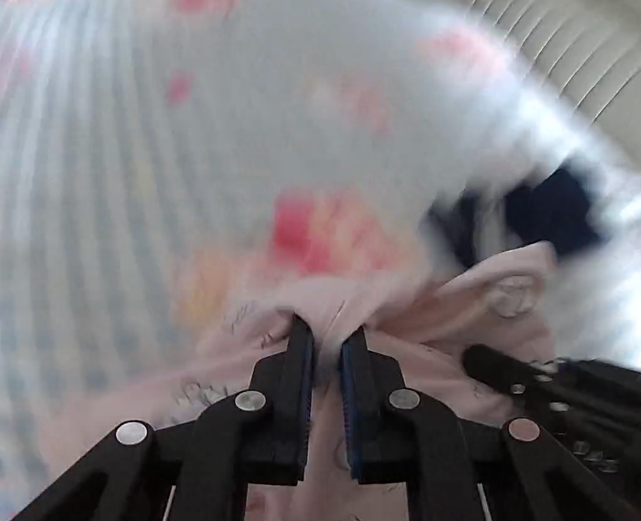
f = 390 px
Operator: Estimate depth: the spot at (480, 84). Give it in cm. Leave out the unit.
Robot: 58.1
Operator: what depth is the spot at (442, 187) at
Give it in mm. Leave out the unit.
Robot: 441
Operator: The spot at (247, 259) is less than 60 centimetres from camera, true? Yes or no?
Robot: yes
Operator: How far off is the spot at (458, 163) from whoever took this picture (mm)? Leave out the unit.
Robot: 479
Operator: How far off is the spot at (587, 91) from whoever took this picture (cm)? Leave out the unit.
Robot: 61.5
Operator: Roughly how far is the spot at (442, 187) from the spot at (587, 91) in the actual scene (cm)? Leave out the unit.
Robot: 51.9
